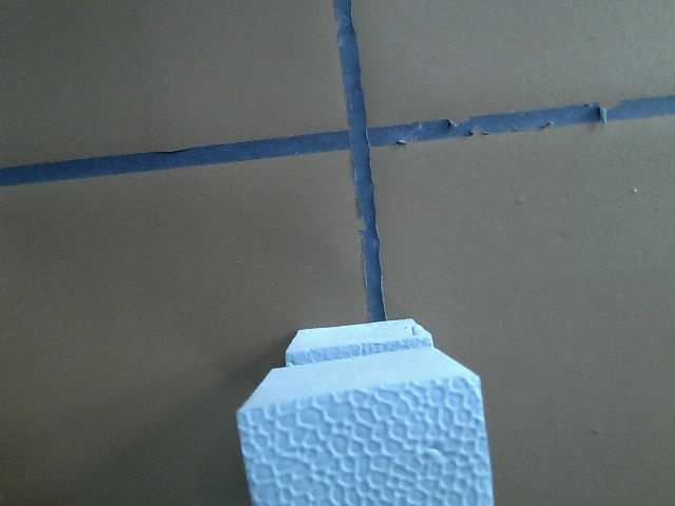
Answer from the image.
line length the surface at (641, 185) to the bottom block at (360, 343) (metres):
0.176
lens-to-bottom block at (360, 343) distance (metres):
0.195
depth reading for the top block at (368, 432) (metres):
0.137
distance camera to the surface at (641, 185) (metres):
0.255
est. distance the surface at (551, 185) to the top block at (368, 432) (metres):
0.178
